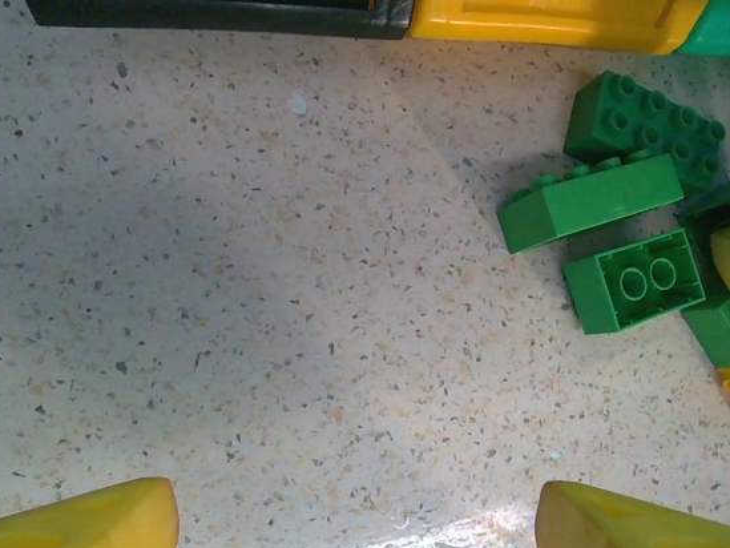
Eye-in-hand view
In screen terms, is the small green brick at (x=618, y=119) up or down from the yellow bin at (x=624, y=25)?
down

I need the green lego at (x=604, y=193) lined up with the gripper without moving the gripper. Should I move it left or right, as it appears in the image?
left

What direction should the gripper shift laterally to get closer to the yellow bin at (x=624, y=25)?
right

